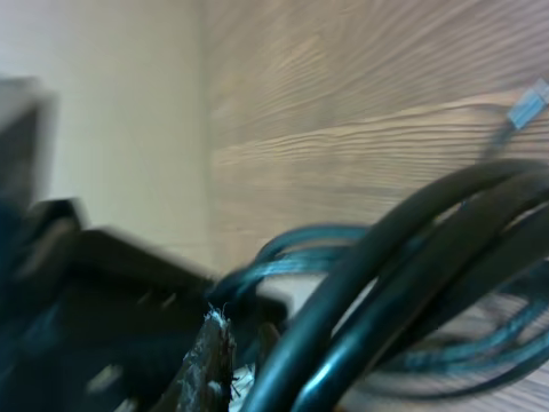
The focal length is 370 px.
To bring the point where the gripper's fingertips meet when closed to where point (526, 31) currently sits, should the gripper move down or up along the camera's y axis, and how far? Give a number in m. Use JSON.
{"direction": "up", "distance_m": 0.151}

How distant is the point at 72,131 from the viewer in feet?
2.552

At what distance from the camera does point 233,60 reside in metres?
0.729

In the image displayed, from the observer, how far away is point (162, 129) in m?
0.864

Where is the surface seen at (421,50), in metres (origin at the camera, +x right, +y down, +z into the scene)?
(0.129, -0.136, 0.332)

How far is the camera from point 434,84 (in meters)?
0.324

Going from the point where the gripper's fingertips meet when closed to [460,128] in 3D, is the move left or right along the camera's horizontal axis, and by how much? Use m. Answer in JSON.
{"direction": "right", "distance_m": 0.154}

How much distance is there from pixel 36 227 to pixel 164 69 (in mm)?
812

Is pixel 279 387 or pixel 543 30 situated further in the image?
pixel 543 30

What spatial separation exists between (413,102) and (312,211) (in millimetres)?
205

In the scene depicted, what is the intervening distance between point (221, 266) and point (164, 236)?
0.155 meters

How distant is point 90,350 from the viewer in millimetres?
100

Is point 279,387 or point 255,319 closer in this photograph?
point 279,387

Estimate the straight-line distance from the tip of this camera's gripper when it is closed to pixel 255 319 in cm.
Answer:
3.5

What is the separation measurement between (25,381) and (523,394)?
0.314 meters

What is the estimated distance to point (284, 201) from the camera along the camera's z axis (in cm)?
58.0

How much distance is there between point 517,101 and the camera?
265 mm

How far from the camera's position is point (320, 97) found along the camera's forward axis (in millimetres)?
474

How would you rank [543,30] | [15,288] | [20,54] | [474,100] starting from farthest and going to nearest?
[20,54]
[474,100]
[543,30]
[15,288]

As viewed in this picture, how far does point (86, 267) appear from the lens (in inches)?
4.64

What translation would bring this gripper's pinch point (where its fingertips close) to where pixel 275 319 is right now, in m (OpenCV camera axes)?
(0.006, 0.006, 0.037)

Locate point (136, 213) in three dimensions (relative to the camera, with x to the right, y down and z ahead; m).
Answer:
(-0.321, 0.017, 0.845)

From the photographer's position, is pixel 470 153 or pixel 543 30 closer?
pixel 543 30

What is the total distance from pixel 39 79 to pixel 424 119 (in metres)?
0.773

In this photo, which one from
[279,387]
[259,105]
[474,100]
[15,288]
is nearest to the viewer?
[279,387]

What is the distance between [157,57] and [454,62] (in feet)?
2.378

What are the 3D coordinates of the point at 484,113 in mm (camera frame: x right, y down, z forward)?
(157, -69, 286)
